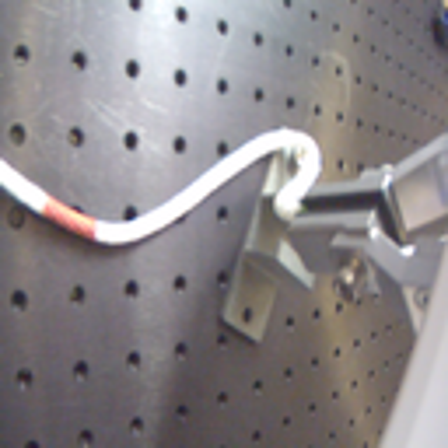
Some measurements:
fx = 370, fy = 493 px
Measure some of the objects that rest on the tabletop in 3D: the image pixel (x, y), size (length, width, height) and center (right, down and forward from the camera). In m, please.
1. metal bracket: [267, 260]; [0.076, 0.030, 0.029]; [0.030, 0.010, 0.194] m

